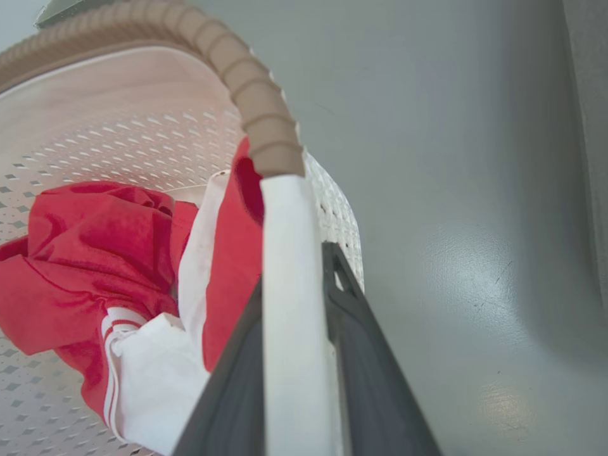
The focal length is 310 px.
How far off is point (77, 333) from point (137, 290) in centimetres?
4.4

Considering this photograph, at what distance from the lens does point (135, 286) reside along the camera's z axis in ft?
0.67

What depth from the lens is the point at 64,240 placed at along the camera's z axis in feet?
0.65

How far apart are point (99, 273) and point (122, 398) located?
79 mm

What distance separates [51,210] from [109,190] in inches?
1.61

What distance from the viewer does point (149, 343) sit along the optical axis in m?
0.18

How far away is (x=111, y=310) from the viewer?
19.0 centimetres

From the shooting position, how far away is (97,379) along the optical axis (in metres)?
0.20

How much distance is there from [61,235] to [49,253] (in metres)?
0.01

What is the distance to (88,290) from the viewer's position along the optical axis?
0.19m

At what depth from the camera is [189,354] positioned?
0.18m

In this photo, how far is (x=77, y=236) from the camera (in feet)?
0.66

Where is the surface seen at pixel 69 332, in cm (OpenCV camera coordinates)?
(-15.1, 6.7, 19.2)

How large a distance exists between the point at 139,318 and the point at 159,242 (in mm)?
54

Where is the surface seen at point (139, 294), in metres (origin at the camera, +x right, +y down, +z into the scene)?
(-0.110, 0.045, 0.203)

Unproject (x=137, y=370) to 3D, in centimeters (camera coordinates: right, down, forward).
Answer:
(-10.2, 8.7, 18.4)

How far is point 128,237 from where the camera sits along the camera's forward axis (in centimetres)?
21.2

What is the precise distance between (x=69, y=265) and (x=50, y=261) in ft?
0.05
